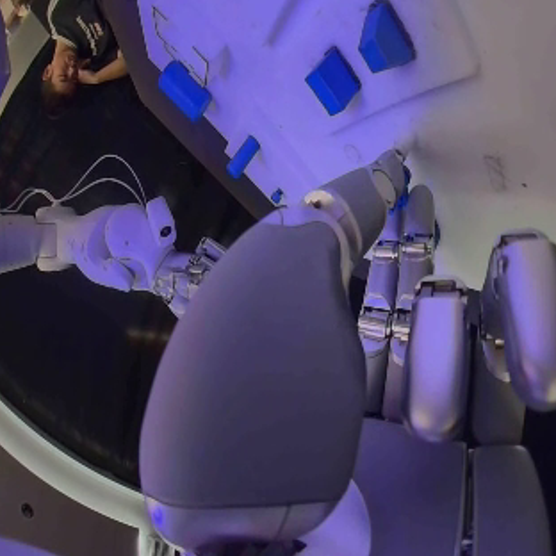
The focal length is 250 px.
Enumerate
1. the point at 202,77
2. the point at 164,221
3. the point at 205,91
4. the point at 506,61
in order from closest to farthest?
the point at 506,61 < the point at 202,77 < the point at 205,91 < the point at 164,221

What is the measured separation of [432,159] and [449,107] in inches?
1.39

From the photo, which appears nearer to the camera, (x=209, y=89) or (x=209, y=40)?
(x=209, y=40)

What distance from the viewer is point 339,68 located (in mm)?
100

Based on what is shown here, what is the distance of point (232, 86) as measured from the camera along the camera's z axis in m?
0.21

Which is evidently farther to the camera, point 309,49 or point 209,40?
point 209,40

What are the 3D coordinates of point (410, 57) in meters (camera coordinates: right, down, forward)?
(0.050, -0.073, 0.072)

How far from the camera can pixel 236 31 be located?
5.69 inches

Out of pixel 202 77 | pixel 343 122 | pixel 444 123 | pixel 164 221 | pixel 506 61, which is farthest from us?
pixel 164 221

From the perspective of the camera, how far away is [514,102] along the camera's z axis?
0.06 metres

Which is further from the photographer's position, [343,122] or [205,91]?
[205,91]

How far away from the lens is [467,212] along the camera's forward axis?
12.1 centimetres

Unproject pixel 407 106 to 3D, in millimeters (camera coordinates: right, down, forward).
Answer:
(65, -74, 103)

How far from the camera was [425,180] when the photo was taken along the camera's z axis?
13.4cm

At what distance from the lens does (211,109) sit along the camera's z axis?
0.29m

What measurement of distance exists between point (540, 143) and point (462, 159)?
0.04 meters

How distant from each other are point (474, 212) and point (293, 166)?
18.5 cm

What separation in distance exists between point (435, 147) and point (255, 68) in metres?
0.14

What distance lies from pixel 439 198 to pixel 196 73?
0.22m

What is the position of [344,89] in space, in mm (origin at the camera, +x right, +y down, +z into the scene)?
(30, -76, 104)

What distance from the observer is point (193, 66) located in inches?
7.35

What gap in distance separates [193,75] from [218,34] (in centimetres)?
7.7

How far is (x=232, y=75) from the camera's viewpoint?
19.8 cm
